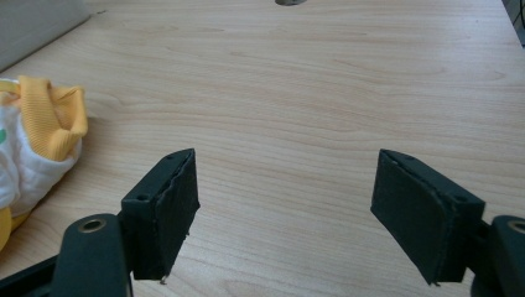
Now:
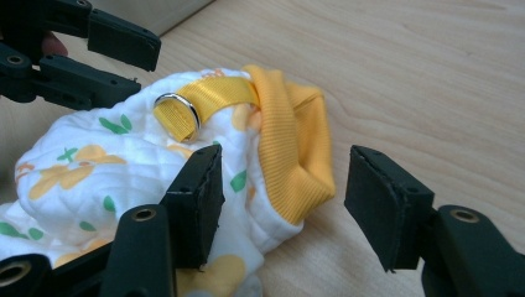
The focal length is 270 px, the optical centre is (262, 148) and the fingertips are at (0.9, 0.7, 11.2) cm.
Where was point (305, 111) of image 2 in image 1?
[69, 100]
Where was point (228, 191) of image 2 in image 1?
out of view
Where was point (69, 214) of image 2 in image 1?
out of view
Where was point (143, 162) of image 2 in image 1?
out of view
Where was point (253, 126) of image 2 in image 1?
[14, 106]
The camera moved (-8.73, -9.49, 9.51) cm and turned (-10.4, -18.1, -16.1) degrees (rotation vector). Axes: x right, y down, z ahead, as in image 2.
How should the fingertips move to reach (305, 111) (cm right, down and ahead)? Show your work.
Same point in image 1: (69, 100)
Lens distortion: small
Without the rotation = (69, 100) rotated by (10.4, 18.1, 16.1) degrees = (193, 21)
Disparity in x = 193 - 305 = -112 px
Pixels from centre = 193 - 262 = -69 px
Depth = (focal length × move right - pixels from centre × move ahead) / disparity = (270 × (-8.73) - (-69) × 9.51) / (-112) = (-2357.1 - (-656.19)) / (-112) = -1700.91 / (-112) = 15.2 cm
Right of the camera = (x - centre x) × depth / focal length = (305 - 262) × 15.2 / 270 = 2.4 cm
Down from the camera = (y - centre y) × depth / focal length = (111 - 148) × 15.2 / 270 = -2.1 cm
Offset = (right, down, depth) - fingertips = (2.4, -2.1, 15.2) - (0.9, 0.7, 11.2) = (1.5, -2.8, 4.0) cm
Between the fingers? no
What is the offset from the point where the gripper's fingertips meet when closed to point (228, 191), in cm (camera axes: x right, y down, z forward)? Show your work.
Same point in image 1: out of view, so can't triangulate
Estimated depth ≈ 11.3 cm
Right of the camera = (x - centre x) × depth / focal length = (228 - 262) × 11.3 / 270 = -1.4 cm
Down from the camera = (y - centre y) × depth / focal length = (191 - 148) × 11.3 / 270 = 1.8 cm
Offset = (right, down, depth) - fingertips = (-1.4, 1.8, 11.3) - (0.9, 0.7, 11.2) = (-2.3, 1.1, 0.1) cm
Between the fingers? maybe
